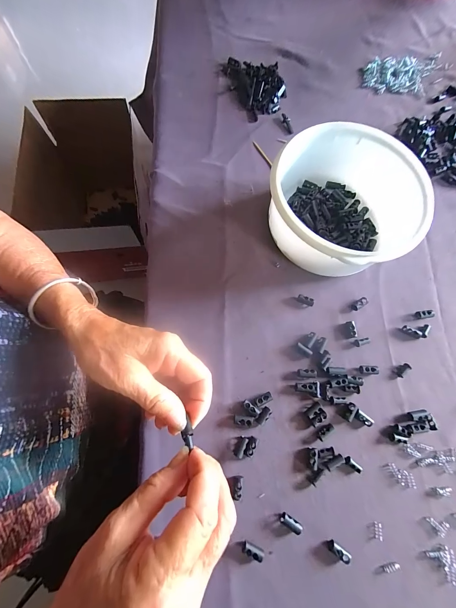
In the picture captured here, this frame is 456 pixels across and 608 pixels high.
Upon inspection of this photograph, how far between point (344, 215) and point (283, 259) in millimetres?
92

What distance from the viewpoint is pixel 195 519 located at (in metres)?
0.141

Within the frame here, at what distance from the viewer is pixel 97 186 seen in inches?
34.11

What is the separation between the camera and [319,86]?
1.292 feet

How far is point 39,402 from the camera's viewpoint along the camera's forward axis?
23.7 cm

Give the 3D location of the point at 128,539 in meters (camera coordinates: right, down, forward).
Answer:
(-0.056, 0.133, 0.147)

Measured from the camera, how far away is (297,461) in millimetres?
252

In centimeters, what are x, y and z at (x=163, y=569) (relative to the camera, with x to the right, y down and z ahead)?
(-3.2, 13.1, 12.8)

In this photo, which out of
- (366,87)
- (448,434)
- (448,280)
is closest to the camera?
(448,434)

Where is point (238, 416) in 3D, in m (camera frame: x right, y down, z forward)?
(0.011, 0.112, 0.258)

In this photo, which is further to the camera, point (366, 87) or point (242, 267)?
point (366, 87)

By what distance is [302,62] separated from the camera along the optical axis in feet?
1.346

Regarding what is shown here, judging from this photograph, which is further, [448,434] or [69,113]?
[69,113]

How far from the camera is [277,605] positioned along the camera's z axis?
218 millimetres

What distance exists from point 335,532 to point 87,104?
92.5 centimetres

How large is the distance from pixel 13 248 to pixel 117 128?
0.630 meters

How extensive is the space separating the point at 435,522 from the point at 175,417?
0.265m

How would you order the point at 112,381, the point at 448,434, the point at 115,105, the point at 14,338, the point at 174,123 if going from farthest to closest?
the point at 115,105 → the point at 174,123 → the point at 448,434 → the point at 14,338 → the point at 112,381

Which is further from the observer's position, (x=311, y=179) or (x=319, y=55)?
(x=319, y=55)

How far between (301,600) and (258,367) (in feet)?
0.636

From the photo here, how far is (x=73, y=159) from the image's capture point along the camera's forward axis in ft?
2.554

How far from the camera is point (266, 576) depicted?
22.3 centimetres

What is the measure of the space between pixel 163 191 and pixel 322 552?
0.411m
